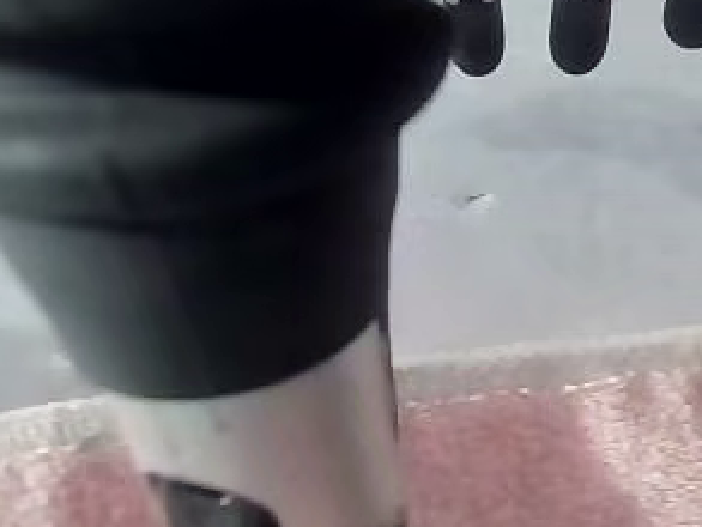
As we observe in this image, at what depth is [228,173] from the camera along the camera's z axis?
0.056 meters

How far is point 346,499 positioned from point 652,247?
0.151 meters

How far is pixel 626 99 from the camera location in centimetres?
20.8

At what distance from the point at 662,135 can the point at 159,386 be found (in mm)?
183

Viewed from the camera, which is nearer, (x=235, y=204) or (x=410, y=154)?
(x=235, y=204)

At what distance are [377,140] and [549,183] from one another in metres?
0.154

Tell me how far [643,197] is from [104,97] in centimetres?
17.9

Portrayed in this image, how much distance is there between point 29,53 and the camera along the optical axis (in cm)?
5.3

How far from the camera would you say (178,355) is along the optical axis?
0.066m

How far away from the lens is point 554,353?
0.178 m

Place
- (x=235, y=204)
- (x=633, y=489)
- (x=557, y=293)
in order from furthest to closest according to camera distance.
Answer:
1. (x=557, y=293)
2. (x=633, y=489)
3. (x=235, y=204)

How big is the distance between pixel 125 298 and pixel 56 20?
0.071 ft

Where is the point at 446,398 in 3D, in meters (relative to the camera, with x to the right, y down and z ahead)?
(0.024, 0.033, 0.178)

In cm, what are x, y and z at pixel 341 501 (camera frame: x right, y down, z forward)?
(-0.1, 2.5, 7.7)

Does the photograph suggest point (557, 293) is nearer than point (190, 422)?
No

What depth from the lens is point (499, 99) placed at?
211mm

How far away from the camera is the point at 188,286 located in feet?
0.201

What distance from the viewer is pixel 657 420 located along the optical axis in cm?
17.2

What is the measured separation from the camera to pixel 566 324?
0.194 m

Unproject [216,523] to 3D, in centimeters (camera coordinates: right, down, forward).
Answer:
(-1.3, 2.6, 7.7)

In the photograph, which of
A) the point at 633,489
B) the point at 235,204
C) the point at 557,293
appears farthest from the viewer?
the point at 557,293

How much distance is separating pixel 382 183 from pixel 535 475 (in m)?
0.129
